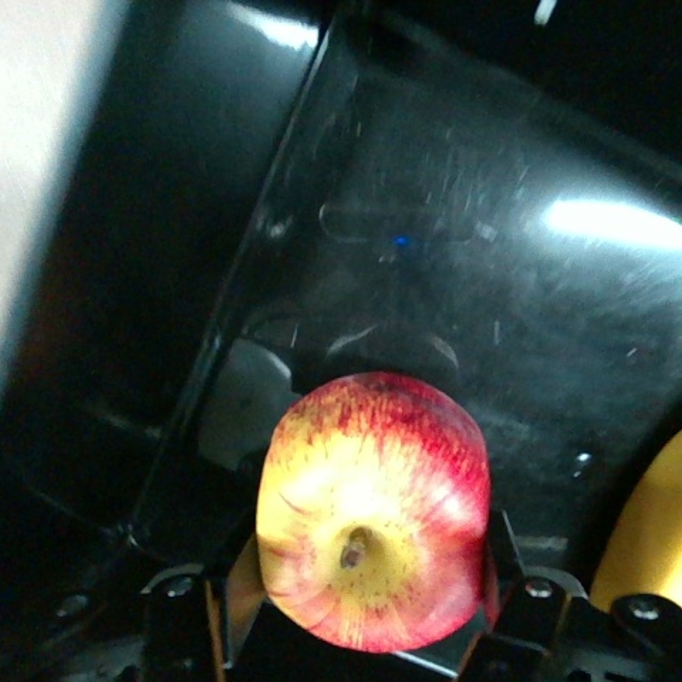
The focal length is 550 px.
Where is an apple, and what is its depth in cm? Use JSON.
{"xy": [370, 526], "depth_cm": 13.7}
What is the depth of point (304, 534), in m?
0.14
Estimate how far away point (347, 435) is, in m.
0.14
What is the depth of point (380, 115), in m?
0.18
